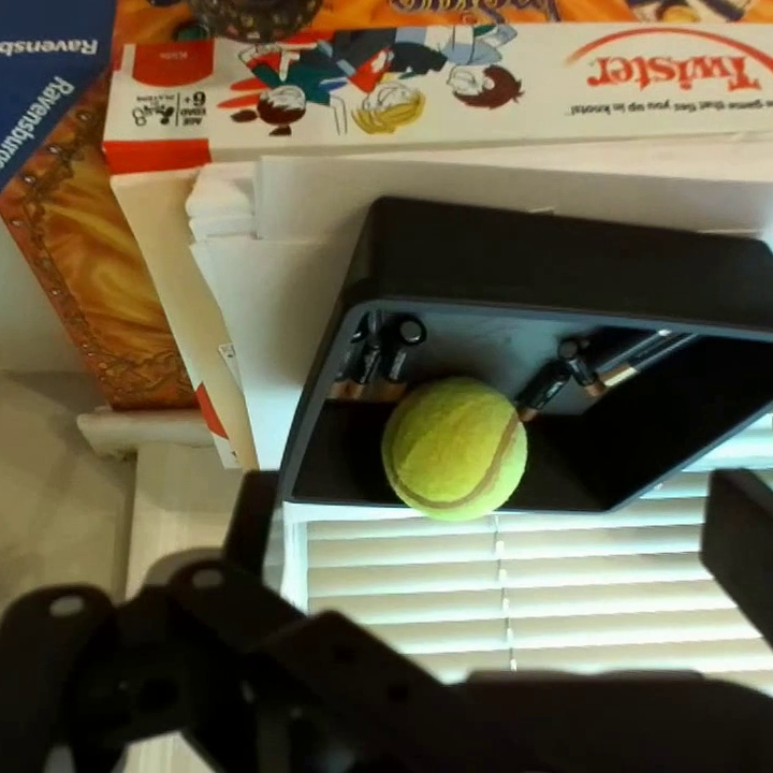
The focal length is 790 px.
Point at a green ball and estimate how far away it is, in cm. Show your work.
Position in the image: (456, 450)
Opposite edges: (380, 449), (527, 449)
Apparent size = 527 - 380 = 147 px
Physical size ~ 6.3 cm
Distance from the camera = focal length * physical size / apparent size = 790 * 6.3 / 147 = 33.9 cm
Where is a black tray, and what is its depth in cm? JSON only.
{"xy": [570, 258], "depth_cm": 24.8}
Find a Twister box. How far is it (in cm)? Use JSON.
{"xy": [497, 86], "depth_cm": 26.3}
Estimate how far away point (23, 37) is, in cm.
28.7
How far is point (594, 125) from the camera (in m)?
0.259
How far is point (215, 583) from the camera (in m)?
0.114
